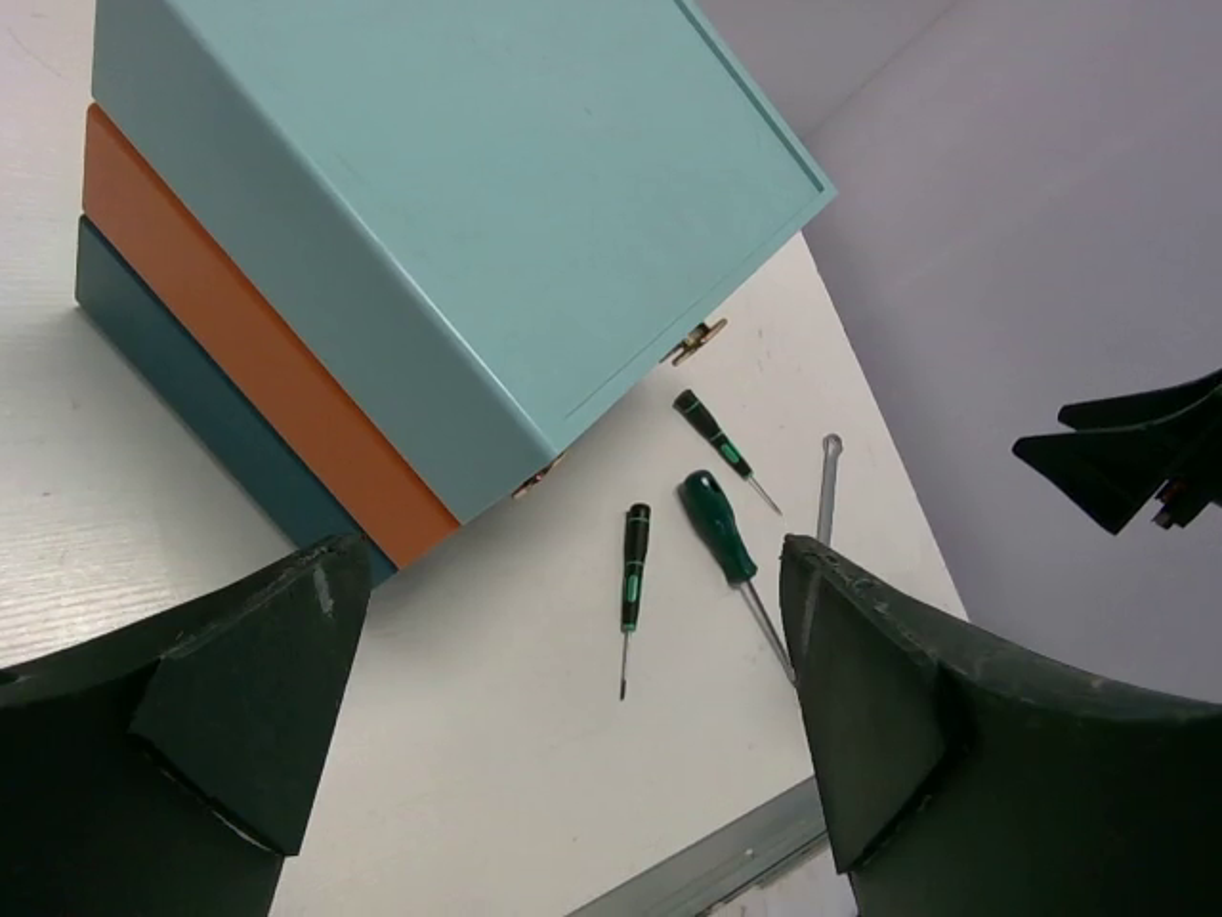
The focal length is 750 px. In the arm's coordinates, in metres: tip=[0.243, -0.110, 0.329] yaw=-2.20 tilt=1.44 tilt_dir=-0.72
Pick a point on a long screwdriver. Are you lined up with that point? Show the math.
Long screwdriver: pixel (638, 516)
Spot straight below the gripper: (228, 760)
Offset right in the picture ~ 0.247 m
Offset up in the picture ~ 0.198 m
Picture right, in the arm's axes = (cos(yaw), sin(yaw)) = (cos(-2.20), sin(-2.20)) = (-0.589, -0.808)
Picture up, in the arm's axes = (-sin(yaw), cos(yaw)) = (0.808, -0.589)
Move = offset right * picture right + offset up * picture up = 0.247 * (-0.589, -0.808) + 0.198 * (0.808, -0.589) = (0.015, -0.316) m
Goal = tip + move = (0.243, -0.110) + (0.015, -0.316) = (0.258, -0.426) m
Length of the move = sqrt(0.015**2 + (-0.316)**2) = 0.316 m
Lined up (within 0.02 m)? 0.316 >= 0.02, so no
